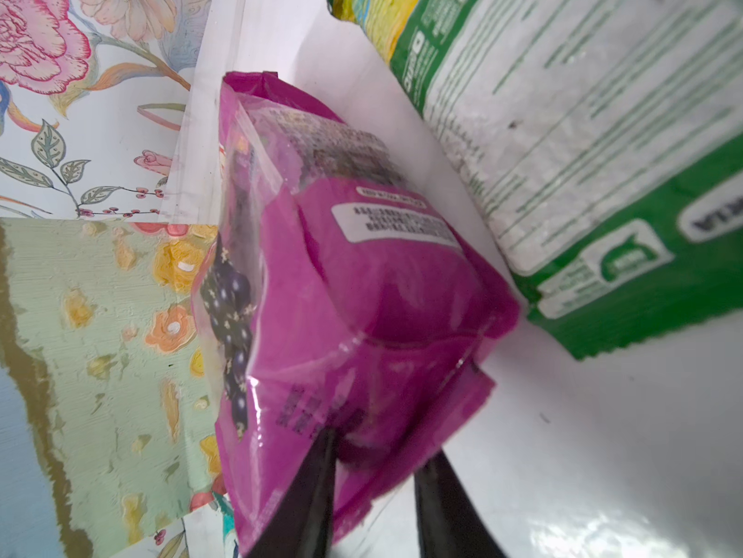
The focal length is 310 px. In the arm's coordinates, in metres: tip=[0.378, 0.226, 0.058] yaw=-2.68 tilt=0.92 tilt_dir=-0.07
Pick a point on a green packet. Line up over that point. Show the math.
Green packet: pixel (629, 126)
Spot straight below the gripper: (368, 442)
Gap right in the image: about 0.057 m
Gap up in the image: about 0.078 m
Image right, in the arm's axes = (cos(yaw), sin(yaw)) = (cos(-2.68), sin(-2.68)) = (-0.895, -0.445)
Image up, in the arm's axes = (-sin(yaw), cos(yaw)) = (0.445, -0.895)
Move = gap right * image right + gap up * image up = 0.057 * (-0.895, -0.445) + 0.078 * (0.445, -0.895) = (-0.016, -0.095) m
Target = tip + move = (0.378, 0.226) + (-0.016, -0.095) = (0.362, 0.131) m
Length of the move = sqrt((-0.016)^2 + (-0.095)^2) = 0.096 m
Lined up before moving (within 0.02 m)? 0.096 >= 0.02, so no
